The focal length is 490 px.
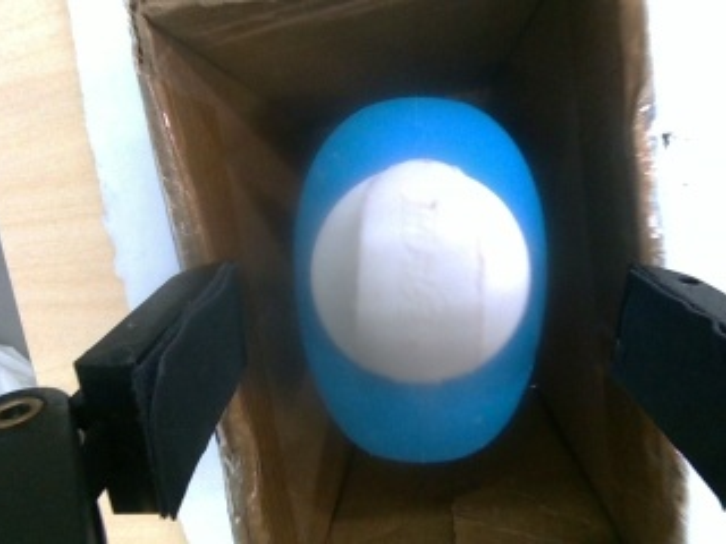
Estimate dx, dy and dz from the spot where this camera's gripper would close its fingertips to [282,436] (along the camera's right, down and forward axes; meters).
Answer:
(-0.036, 0.038, 0.023)

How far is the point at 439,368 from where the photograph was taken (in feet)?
0.231

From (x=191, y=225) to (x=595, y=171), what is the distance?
9.2 centimetres

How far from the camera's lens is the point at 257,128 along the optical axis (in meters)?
0.156

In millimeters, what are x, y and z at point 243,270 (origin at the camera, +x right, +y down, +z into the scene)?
(-27, 0, 115)

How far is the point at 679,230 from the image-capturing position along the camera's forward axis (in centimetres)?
24.5

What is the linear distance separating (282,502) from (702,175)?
0.248m

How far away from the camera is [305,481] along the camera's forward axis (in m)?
0.146

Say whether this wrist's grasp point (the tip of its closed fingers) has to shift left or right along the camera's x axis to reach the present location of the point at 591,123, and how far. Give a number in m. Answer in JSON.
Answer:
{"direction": "right", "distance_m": 0.039}

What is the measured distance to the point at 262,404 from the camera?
11.5cm

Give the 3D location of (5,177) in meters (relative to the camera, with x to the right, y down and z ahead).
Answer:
(-0.221, -0.058, 0.311)

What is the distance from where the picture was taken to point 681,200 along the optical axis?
24.4 centimetres

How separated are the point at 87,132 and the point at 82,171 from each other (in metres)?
0.023

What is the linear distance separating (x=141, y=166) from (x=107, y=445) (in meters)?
0.250

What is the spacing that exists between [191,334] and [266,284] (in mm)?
65

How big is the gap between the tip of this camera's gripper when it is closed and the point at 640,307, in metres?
0.046

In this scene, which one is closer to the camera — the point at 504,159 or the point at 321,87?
the point at 504,159

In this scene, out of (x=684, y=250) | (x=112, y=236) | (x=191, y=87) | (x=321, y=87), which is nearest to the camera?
(x=191, y=87)

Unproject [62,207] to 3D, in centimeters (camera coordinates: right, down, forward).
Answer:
(-18.3, -3.9, 30.6)

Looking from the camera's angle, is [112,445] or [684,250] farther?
[684,250]

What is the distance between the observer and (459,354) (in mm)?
70

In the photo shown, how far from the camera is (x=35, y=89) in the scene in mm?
301

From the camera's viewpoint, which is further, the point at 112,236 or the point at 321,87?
the point at 112,236

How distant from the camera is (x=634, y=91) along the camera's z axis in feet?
0.304

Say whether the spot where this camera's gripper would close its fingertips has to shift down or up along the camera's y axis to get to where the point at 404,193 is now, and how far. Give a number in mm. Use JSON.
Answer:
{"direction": "up", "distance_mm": 18}

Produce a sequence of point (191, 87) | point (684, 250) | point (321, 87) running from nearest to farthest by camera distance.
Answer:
point (191, 87) < point (321, 87) < point (684, 250)

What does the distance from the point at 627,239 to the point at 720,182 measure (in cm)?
20.5
